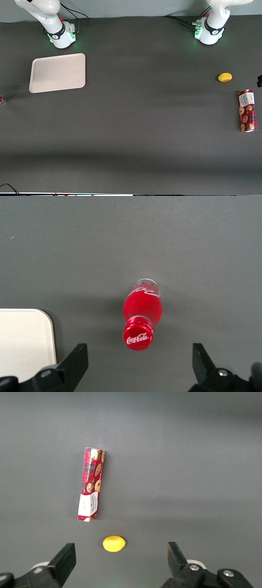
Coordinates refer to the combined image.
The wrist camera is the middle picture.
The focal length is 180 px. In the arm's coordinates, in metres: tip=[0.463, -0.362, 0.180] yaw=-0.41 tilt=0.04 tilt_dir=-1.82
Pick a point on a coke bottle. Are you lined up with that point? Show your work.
Coke bottle: at (141, 314)
Going straight down, the gripper lands at: (138, 346)
Offset right in the picture ~ 0.003 m
Offset up in the picture ~ 0.020 m
Picture right, in the arm's axes = (cos(yaw), sin(yaw)) = (cos(-0.41), sin(-0.41)) = (0.917, -0.399)
Picture up, in the arm's axes = (-sin(yaw), cos(yaw)) = (0.399, 0.917)
Move = offset right * picture right + offset up * picture up = 0.003 * (0.917, -0.399) + 0.020 * (0.399, 0.917) = (0.011, 0.017) m
Target = tip + move = (0.463, -0.362) + (0.011, 0.017) = (0.474, -0.345) m
Distance to move = sqrt(0.011**2 + 0.017**2) = 0.02025 m
Lined up (within 0.02 m)? 0.02025 >= 0.02, so no
